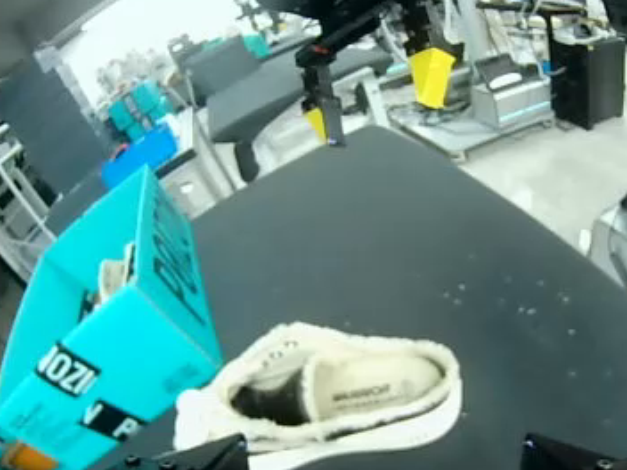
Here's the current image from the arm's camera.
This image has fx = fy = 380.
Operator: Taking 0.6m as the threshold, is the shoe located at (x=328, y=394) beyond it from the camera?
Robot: no
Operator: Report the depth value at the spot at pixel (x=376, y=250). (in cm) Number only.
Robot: 45.2
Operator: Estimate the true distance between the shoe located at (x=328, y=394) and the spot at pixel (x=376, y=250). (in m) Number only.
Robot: 0.204
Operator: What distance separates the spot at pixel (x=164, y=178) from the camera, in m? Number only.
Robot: 1.338
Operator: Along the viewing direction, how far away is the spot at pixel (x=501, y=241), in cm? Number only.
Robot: 38.7
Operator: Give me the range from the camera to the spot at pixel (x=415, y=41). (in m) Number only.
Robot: 0.215
